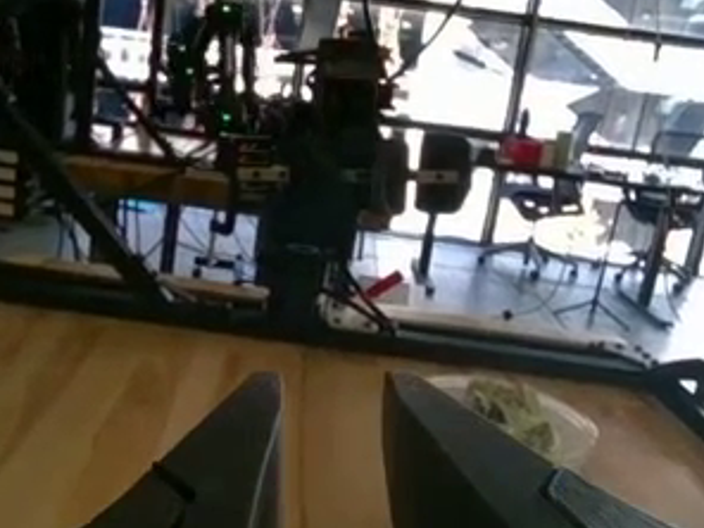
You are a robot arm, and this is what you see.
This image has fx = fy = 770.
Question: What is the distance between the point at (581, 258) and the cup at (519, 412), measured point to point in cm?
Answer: Approximately 411.8 cm.

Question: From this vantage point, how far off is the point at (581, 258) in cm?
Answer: Approximately 440.5 cm.

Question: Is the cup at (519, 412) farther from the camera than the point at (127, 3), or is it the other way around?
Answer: The point at (127, 3).

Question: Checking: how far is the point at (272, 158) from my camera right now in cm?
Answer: Approximately 60.3 cm.

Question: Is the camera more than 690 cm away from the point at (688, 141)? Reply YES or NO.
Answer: NO.

